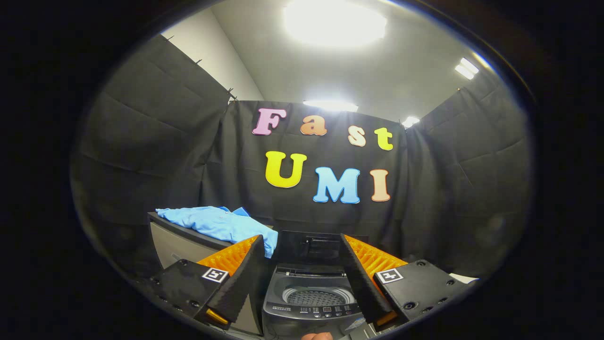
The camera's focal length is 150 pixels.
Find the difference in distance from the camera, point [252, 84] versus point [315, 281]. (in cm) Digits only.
149.3
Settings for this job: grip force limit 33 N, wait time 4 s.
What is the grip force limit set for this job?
33 N
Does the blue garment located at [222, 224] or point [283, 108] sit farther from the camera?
point [283, 108]
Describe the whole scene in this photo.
A fisheye view shows a two-fingered gripper with orange and black fingers in front of a washing machine with its lid raised. A blue cloth lies on a surface to the left. Black curtains hang behind, with colourful letters spelling "Fast UMI", and there are bright ceiling lights above.
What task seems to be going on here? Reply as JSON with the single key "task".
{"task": "loading a blue cloth into a washing machine"}
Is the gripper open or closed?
It is open.
